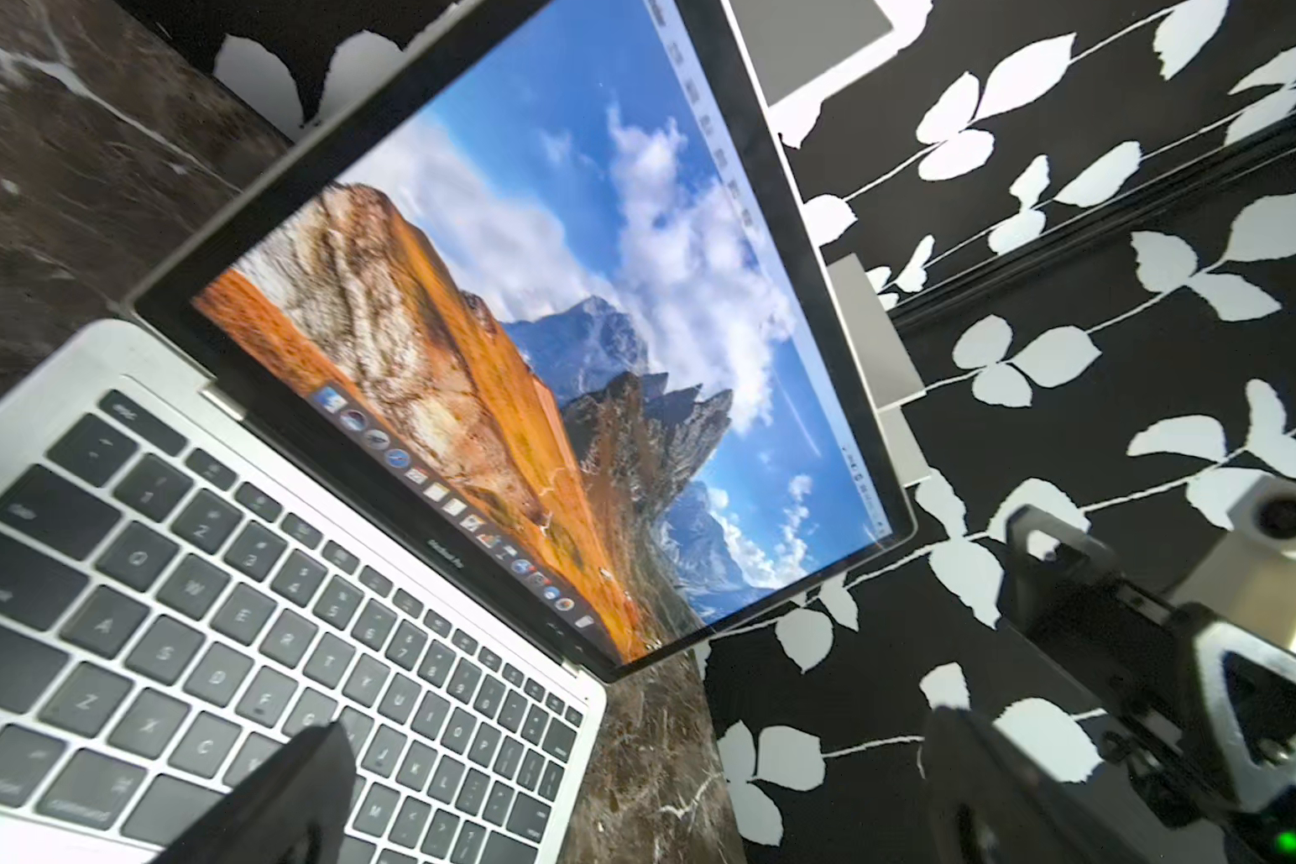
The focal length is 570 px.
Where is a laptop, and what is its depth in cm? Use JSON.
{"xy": [460, 437], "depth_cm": 23.5}
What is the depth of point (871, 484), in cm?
27.8
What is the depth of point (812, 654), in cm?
79.5
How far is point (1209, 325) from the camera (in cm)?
70.1
